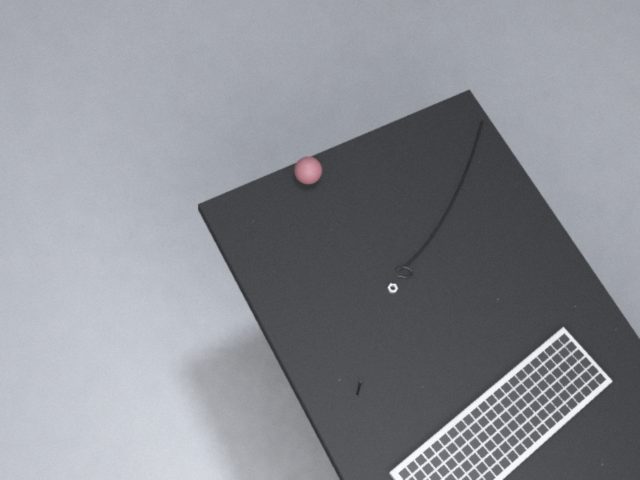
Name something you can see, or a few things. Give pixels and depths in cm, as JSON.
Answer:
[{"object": "ball", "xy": [308, 170], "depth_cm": 164.4}]

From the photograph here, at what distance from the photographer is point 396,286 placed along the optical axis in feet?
5.291

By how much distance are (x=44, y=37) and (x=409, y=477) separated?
6.329 feet

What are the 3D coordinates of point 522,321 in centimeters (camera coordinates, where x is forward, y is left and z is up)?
(162.0, -38.2, -15.4)

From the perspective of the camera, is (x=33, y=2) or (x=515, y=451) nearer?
(x=515, y=451)

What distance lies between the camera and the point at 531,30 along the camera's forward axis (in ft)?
9.626

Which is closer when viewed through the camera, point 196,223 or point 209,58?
point 196,223

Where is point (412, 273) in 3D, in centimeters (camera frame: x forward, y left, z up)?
(163.0, -17.5, -6.4)

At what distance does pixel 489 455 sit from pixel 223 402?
994 mm

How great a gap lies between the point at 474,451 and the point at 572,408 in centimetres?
20.1

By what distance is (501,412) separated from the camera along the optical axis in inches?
60.12

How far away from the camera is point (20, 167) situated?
99.72 inches

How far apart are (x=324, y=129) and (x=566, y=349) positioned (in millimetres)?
1310

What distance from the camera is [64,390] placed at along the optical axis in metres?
2.286

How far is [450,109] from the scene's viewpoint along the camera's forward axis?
70.65 inches

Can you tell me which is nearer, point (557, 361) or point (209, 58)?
point (557, 361)

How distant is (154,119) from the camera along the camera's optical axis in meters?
2.644

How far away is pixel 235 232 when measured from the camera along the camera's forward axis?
163.2 cm
